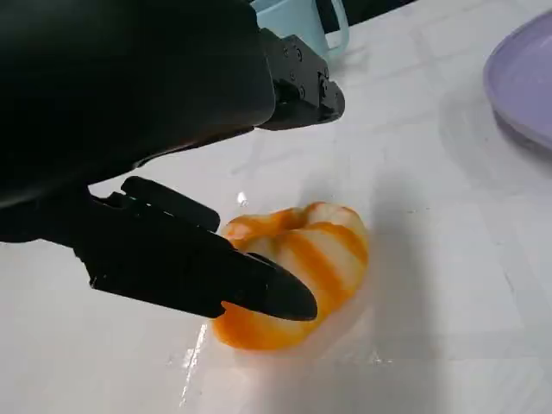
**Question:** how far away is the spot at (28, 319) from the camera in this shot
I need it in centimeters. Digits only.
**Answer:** 33.1

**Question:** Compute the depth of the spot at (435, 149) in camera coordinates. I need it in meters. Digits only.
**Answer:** 0.257

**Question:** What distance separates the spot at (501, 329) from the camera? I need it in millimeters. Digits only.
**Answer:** 157

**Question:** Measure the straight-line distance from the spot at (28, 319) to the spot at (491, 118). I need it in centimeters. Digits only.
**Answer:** 45.1

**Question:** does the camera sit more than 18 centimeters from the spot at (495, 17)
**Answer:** Yes

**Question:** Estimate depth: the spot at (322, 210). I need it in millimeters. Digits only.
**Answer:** 201

